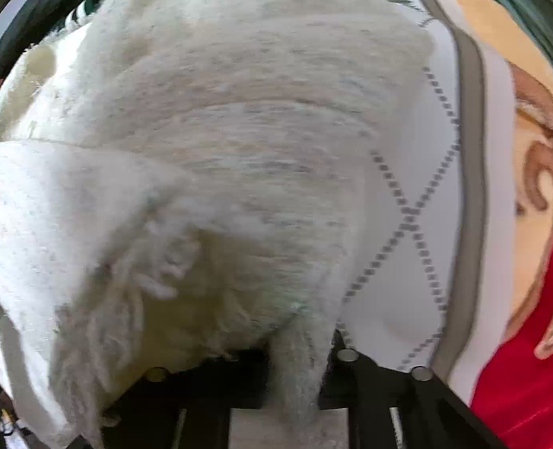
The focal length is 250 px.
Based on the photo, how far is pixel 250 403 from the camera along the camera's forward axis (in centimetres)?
6.0

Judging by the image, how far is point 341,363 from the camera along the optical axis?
7.4 cm

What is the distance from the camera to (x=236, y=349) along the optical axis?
79 millimetres

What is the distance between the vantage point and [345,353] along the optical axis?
7.8cm

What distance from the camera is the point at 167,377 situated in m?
0.06

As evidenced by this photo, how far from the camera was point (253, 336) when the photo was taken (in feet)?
0.26
